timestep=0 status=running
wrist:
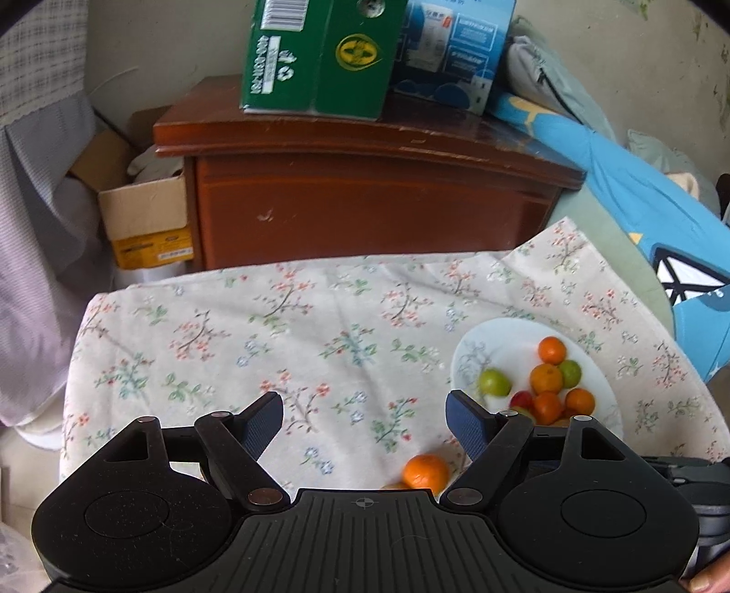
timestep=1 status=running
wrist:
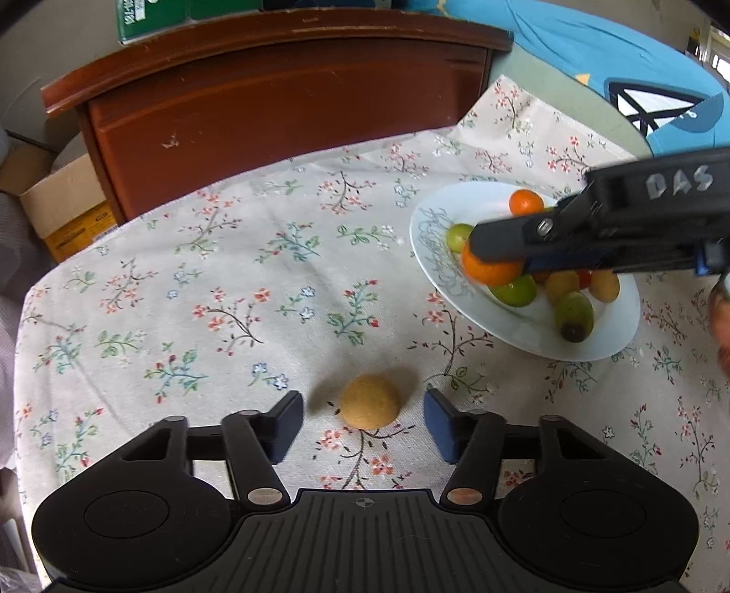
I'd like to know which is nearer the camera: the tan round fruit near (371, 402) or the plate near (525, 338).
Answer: The tan round fruit.
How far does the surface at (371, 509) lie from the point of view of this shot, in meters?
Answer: ~0.056 meters.
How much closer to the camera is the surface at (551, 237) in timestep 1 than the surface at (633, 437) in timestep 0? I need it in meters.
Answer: 0.160 meters.
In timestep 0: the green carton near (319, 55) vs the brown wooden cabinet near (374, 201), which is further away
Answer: The brown wooden cabinet.
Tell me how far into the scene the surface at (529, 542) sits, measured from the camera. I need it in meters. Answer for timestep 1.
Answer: ~0.044 meters.
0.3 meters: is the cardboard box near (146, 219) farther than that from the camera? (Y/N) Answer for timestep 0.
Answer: Y.
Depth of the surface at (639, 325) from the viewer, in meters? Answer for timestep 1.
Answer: ~0.218 meters.
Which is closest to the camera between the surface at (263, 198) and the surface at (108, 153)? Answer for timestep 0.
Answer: The surface at (263, 198).
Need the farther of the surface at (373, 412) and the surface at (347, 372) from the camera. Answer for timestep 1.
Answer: The surface at (347, 372).
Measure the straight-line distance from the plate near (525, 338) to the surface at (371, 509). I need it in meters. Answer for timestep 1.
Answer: ~0.166 meters.
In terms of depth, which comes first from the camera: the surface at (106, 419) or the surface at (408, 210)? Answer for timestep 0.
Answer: The surface at (106, 419).
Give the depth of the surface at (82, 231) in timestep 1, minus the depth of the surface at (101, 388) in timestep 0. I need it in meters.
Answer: 0.112 meters.
